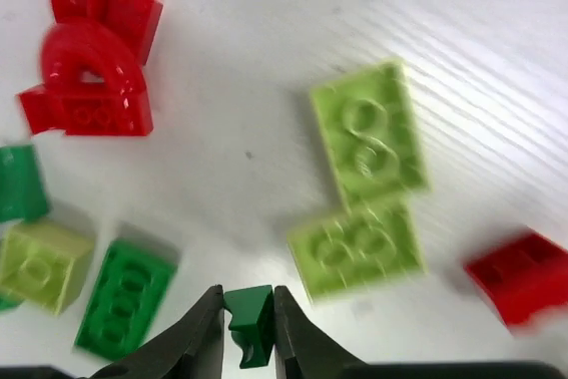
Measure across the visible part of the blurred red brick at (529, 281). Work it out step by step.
Real size: about 3.3 cm
Endpoints: (509, 240), (544, 312)
Apparent size = sqrt((544 - 509)^2 + (312 - 240)^2) = 80 px
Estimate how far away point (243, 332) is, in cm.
12.7
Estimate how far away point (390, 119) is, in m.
0.14
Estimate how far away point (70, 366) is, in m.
0.22
